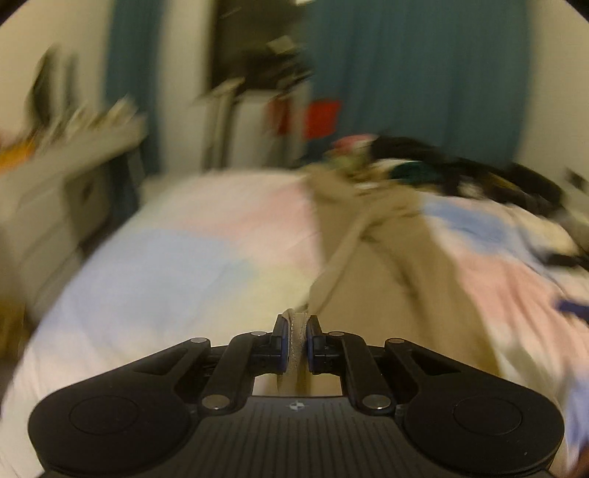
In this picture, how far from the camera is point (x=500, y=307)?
350 mm

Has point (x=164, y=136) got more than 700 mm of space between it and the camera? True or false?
true

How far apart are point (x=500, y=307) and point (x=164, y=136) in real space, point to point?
2040 mm

